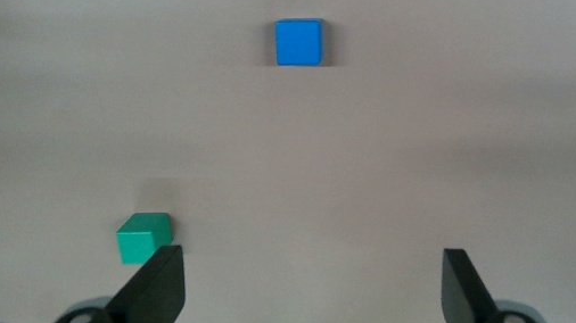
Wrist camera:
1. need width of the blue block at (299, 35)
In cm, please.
5.3 centimetres
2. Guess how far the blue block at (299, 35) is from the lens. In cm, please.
49.7 centimetres
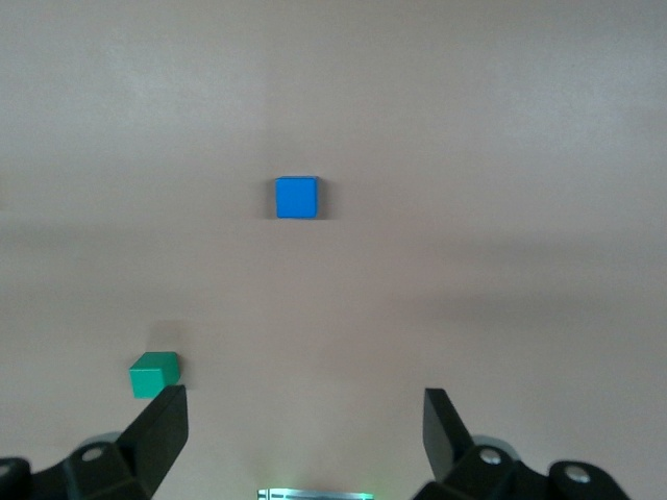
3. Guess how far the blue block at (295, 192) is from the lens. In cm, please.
50.3 centimetres
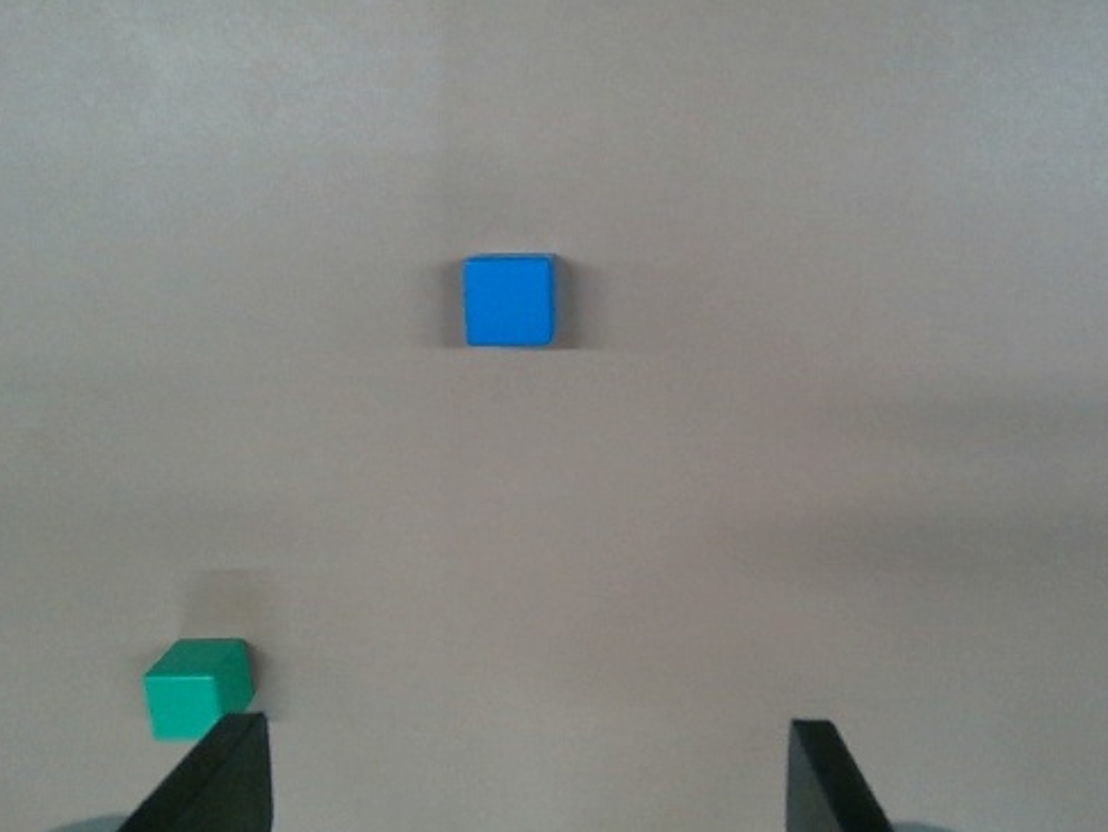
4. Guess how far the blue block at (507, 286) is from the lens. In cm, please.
50.2 centimetres
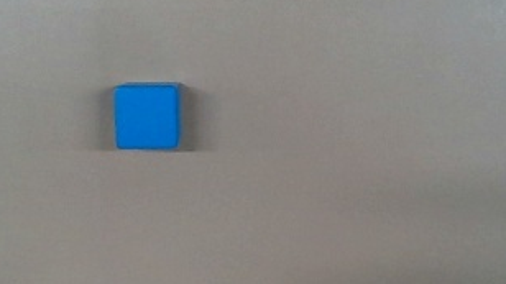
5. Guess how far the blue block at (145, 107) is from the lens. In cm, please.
50.3 centimetres
